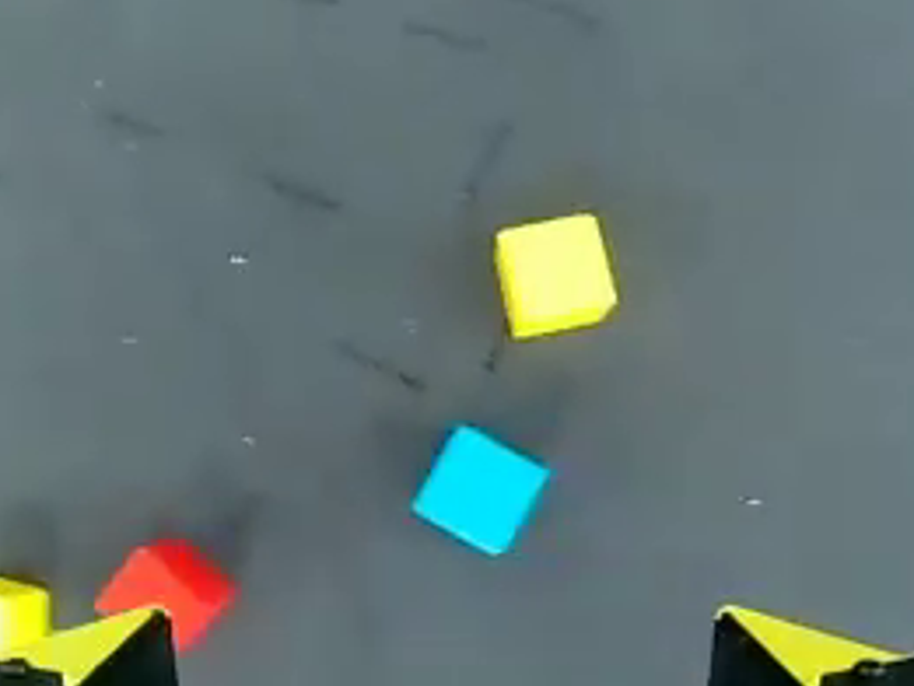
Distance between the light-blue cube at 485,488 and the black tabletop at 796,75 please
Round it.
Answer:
Estimated: 21 centimetres.
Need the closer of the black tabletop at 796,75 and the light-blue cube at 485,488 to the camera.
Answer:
The light-blue cube is closest.
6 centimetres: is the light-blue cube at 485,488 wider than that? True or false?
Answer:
false
